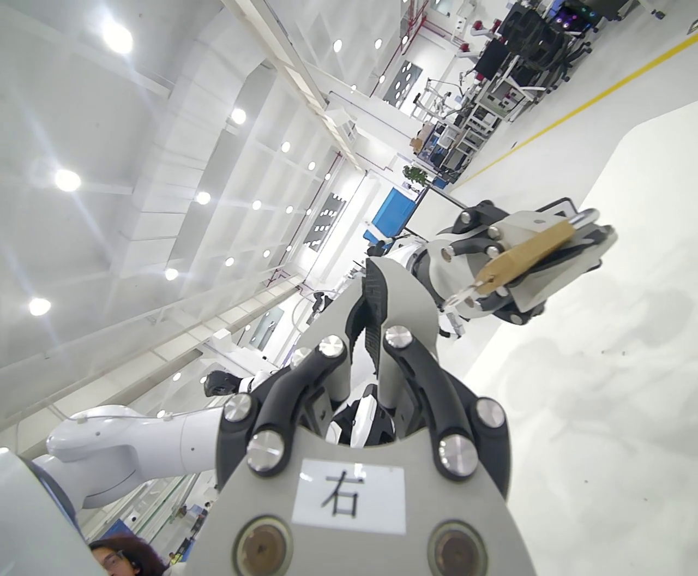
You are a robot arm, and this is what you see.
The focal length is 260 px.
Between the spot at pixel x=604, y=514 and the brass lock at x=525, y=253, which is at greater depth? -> the spot at pixel x=604, y=514
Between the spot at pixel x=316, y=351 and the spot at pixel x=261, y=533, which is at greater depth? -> the spot at pixel x=316, y=351
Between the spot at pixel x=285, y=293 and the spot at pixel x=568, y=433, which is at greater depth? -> the spot at pixel x=285, y=293
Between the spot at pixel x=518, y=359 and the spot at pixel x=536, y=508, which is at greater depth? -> the spot at pixel x=518, y=359
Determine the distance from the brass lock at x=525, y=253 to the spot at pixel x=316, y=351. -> 10.0 cm
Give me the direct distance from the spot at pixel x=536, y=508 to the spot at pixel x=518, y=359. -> 19.3 cm
